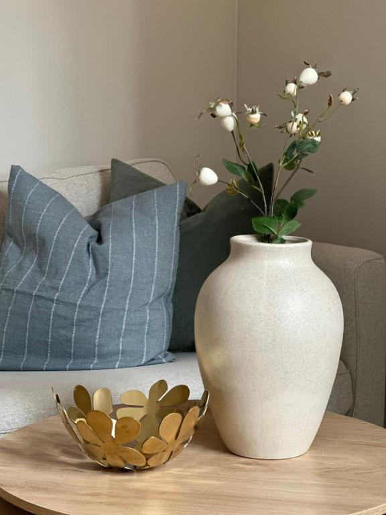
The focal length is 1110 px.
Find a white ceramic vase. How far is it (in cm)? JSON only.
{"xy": [269, 346], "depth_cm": 143.9}
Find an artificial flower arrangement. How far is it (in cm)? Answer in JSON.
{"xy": [289, 157], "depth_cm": 150.8}
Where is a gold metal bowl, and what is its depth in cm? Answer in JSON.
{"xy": [133, 424], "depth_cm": 140.6}
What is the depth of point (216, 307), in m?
1.466
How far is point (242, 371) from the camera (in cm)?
145.3
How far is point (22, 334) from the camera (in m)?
1.938
